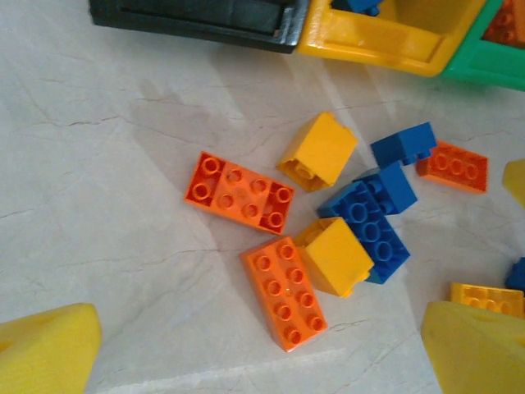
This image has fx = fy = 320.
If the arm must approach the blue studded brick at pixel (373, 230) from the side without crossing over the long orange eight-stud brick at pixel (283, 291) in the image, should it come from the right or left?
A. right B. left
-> A
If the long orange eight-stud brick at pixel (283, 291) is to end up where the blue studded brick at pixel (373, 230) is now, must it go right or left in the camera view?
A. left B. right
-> B
